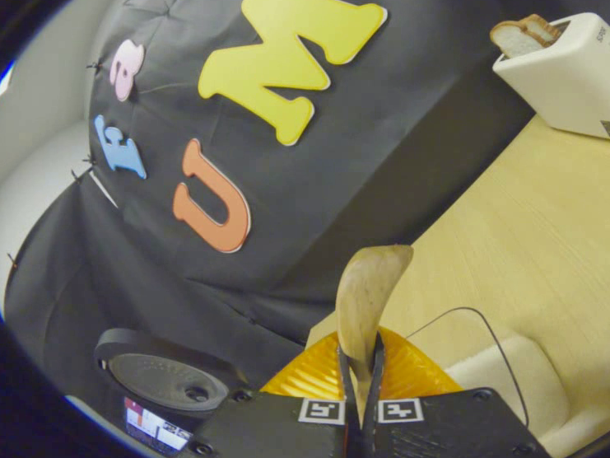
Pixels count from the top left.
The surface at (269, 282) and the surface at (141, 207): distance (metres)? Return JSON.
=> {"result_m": 0.638}
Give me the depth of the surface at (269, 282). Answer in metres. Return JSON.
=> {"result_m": 0.850}
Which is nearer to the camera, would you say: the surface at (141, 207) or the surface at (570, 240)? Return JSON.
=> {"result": "surface at (570, 240)"}
